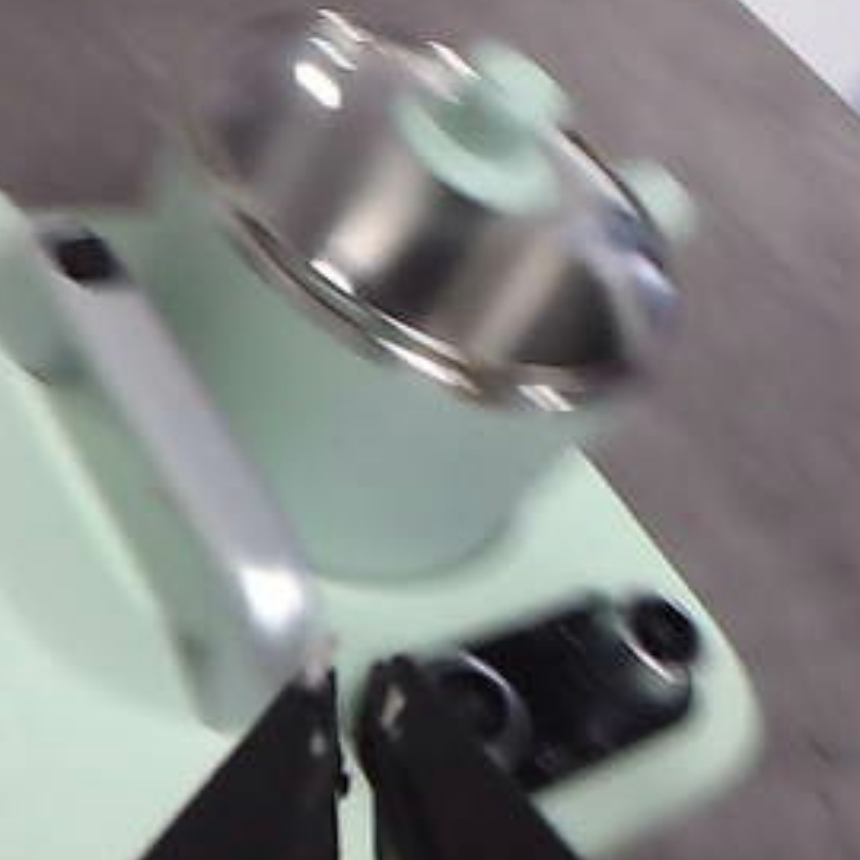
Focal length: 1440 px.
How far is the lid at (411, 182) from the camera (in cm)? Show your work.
Actual size ≈ 14.6 cm
Endpoints: (232, 67), (656, 339)
Apparent size = √((656 − 232)² + (339 − 67)²) = 504 px
Depth = focal length × actual size ÷ apparent size = 1440 × 14.6 ÷ 504 = 41.7 cm
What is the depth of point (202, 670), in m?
0.32
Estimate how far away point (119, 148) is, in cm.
61.7
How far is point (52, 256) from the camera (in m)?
0.35
